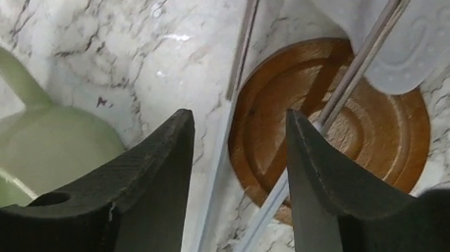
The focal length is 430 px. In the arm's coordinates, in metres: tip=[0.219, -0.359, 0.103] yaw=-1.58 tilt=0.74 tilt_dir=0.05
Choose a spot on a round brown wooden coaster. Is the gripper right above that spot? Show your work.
Round brown wooden coaster: at (394, 133)
Spot straight below the gripper: (251, 79)
Gap right in the picture ≈ 0.077 m
Gap up in the picture ≈ -0.029 m
Picture right, in the arm's axes = (cos(yaw), sin(yaw)) = (cos(-1.58), sin(-1.58)) = (-0.009, -1.000)
Picture up, in the arm's axes = (-sin(yaw), cos(yaw)) = (1.000, -0.009)
Move = gap right · picture right + gap up · picture up = 0.077 · (-0.009, -1.000) + (-0.029) · (1.000, -0.009) = (-0.030, -0.077) m
New position = tip + move = (0.219, -0.359) + (-0.030, -0.077) = (0.189, -0.436) m
Distance to move = √((-0.030)² + (-0.077)²) = 0.083 m
Lined up (within 0.02 m)? 0.083 ≥ 0.02, so no
